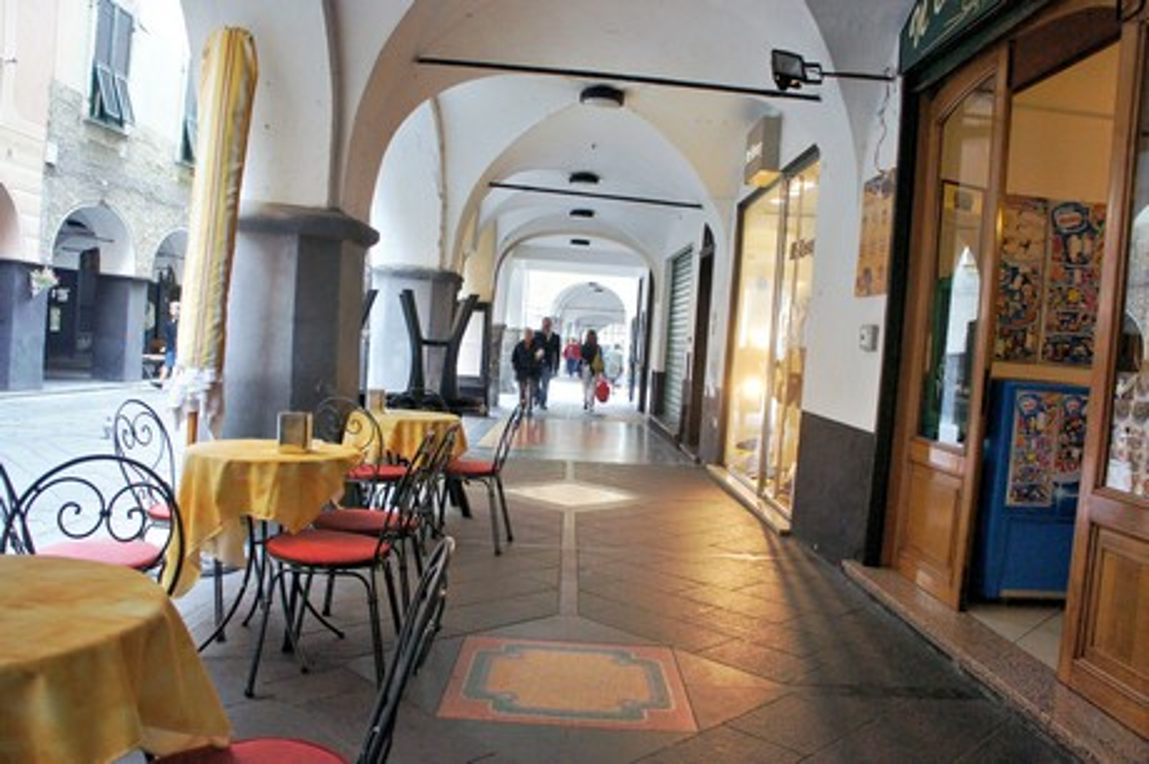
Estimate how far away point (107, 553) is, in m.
2.823
